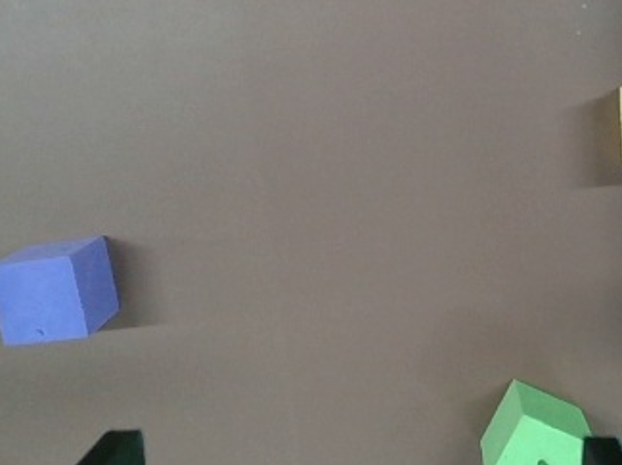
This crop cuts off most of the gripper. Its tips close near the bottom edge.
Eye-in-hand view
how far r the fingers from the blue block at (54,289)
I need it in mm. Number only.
429

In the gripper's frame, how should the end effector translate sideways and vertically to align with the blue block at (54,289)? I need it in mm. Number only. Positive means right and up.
-241, -56

